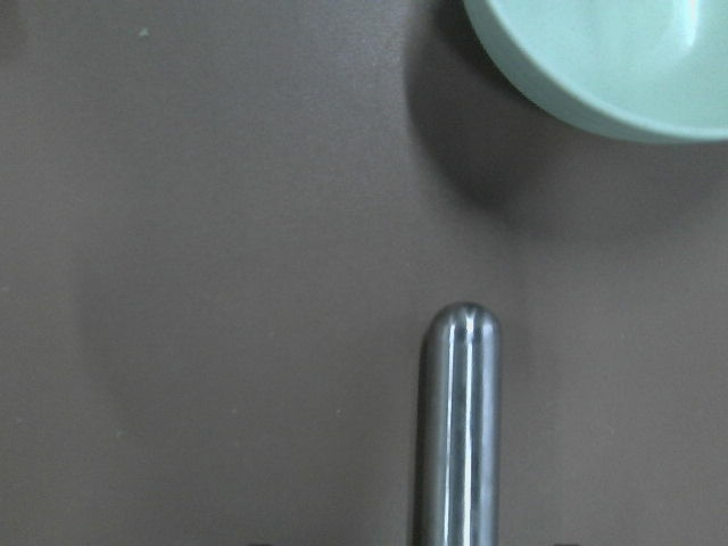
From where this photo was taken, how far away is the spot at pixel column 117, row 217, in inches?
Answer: The camera is 7.2 inches from the spot at pixel column 117, row 217.
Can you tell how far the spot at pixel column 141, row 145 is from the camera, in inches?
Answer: Its depth is about 7.3 inches.
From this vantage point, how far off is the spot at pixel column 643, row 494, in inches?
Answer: It's roughly 7.5 inches from the lens.
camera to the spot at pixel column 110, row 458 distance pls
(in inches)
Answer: About 7.1 inches.
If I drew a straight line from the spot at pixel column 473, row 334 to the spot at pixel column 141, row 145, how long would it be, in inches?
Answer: The distance is about 5.2 inches.
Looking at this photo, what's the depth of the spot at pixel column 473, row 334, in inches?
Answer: Maybe 6.7 inches.
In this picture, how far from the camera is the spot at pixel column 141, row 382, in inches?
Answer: The camera is 7.2 inches from the spot at pixel column 141, row 382.
